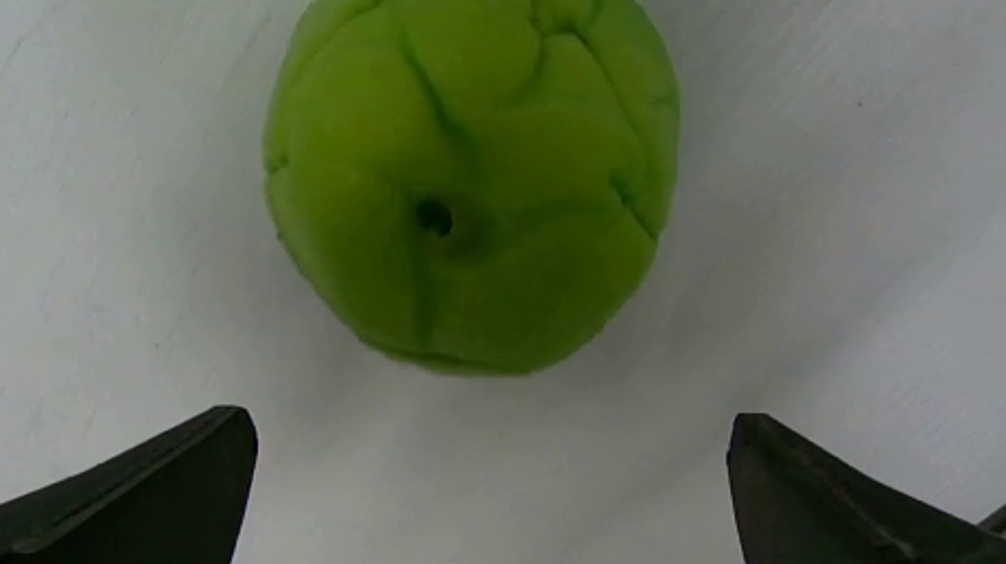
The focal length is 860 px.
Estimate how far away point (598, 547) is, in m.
0.255
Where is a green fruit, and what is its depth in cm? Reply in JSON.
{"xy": [473, 127], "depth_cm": 11.0}
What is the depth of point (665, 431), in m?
0.229
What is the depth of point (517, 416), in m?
0.219
